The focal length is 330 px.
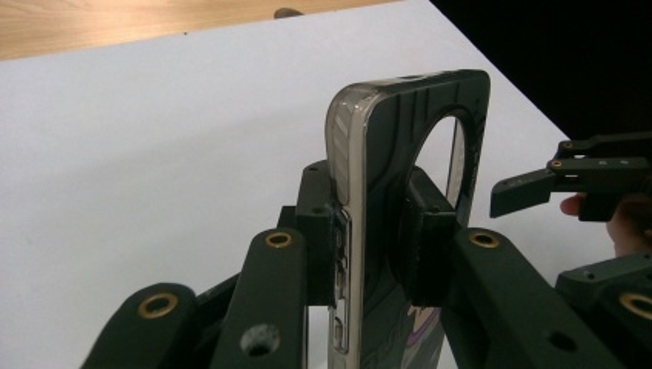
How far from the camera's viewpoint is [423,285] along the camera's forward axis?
83 mm

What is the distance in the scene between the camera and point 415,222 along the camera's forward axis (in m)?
0.08

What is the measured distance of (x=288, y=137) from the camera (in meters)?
0.31

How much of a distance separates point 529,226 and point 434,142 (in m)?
0.13

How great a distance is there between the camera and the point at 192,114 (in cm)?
29.0

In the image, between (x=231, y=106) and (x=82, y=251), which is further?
(x=231, y=106)

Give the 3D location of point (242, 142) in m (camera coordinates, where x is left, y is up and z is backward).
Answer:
(0.073, 0.037, -0.292)

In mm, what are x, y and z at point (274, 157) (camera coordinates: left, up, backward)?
(45, 24, -295)

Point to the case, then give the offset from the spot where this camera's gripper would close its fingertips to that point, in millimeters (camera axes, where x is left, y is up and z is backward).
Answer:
(385, 146), offset (-4, 11, 32)

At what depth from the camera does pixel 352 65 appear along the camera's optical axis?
1.298 ft

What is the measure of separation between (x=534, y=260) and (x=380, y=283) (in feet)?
1.02

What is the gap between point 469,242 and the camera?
0.07 meters

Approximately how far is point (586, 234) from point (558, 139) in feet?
0.49

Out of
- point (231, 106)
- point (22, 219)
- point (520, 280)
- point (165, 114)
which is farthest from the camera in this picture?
point (231, 106)

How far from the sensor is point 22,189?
0.22 meters

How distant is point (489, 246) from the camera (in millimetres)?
71

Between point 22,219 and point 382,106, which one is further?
point 22,219

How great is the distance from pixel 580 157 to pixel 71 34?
1.450ft
